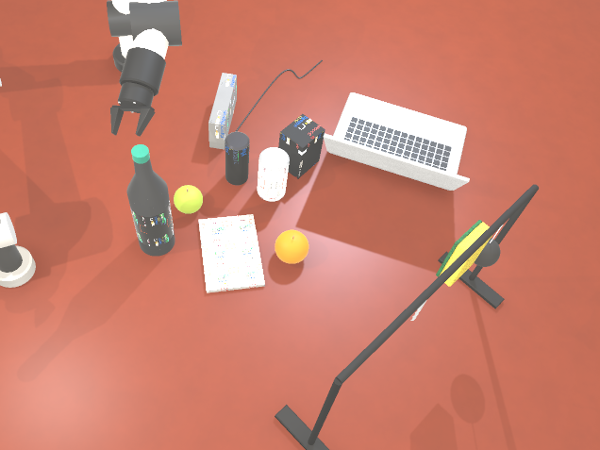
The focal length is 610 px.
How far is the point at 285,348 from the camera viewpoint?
1.205 metres

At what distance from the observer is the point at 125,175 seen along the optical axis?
1.398 m

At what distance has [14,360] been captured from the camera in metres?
1.140

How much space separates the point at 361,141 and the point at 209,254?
49.0 cm

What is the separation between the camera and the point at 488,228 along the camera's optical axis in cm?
98.1

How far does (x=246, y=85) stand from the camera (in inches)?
62.71

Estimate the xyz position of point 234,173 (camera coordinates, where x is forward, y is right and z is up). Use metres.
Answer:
(1.369, -0.148, 0.117)

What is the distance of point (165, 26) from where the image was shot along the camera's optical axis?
3.718ft

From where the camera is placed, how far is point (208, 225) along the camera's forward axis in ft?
4.373

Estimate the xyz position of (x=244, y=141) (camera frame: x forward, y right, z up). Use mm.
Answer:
(1312, -119, 180)

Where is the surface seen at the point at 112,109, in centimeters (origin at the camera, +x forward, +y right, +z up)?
(113.2, -34.9, 21.5)

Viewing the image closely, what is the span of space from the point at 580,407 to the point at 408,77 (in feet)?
3.077

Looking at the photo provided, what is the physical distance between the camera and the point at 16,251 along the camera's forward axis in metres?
1.182

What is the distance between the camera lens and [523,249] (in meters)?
1.391
